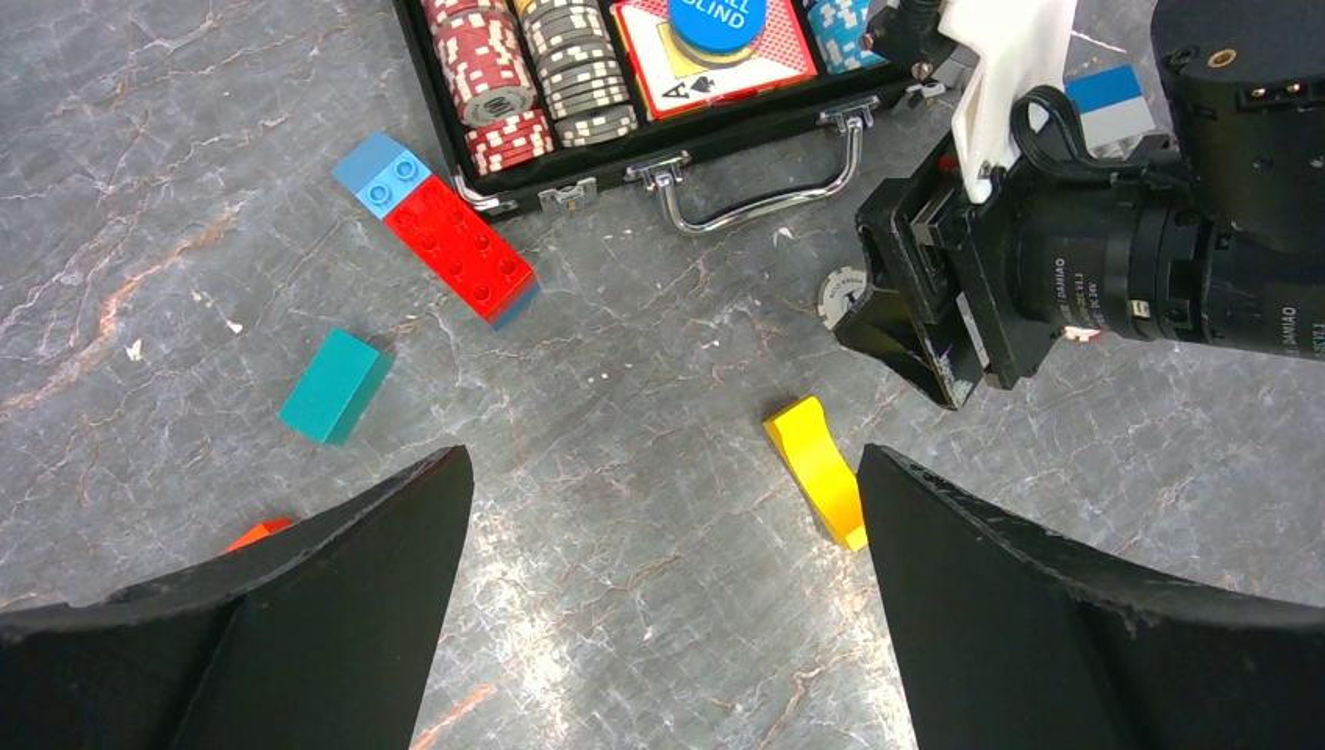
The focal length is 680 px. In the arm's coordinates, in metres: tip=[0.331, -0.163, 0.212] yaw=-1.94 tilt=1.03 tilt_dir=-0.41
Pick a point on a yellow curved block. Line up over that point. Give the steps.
Yellow curved block: pixel (797, 425)
Where the gripper would land: (638, 473)
Gap right in the picture ~ 0.078 m
Gap up in the picture ~ 0.023 m
Picture right, in the arm's axes = (cos(yaw), sin(yaw)) = (cos(-1.94), sin(-1.94)) = (-0.361, -0.933)
Picture up, in the arm's axes = (-sin(yaw), cos(yaw)) = (0.933, -0.361)
Move = gap right * picture right + gap up * picture up = 0.078 * (-0.361, -0.933) + 0.023 * (0.933, -0.361) = (-0.007, -0.081) m
Goal = tip + move = (0.331, -0.163) + (-0.007, -0.081) = (0.324, -0.244) m
Length of the move = sqrt((-0.007)**2 + (-0.081)**2) = 0.081 m
Lined up before the move (within 0.02 m)? 0.081 >= 0.02, so no
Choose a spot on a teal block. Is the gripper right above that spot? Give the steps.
Teal block: pixel (328, 399)
Where the gripper would land: (638, 473)
Gap right in the picture ~ -0.145 m
Gap up in the picture ~ 0.033 m
Picture right, in the arm's axes = (cos(yaw), sin(yaw)) = (cos(-1.94), sin(-1.94)) = (-0.361, -0.933)
Picture up, in the arm's axes = (-sin(yaw), cos(yaw)) = (0.933, -0.361)
Move = gap right * picture right + gap up * picture up = -0.145 * (-0.361, -0.933) + 0.033 * (0.933, -0.361) = (0.083, 0.123) m
Goal = tip + move = (0.331, -0.163) + (0.083, 0.123) = (0.414, -0.040) m
Length of the move = sqrt(0.083**2 + 0.123**2) = 0.148 m
Lined up (within 0.02 m)? 0.148 >= 0.02, so no
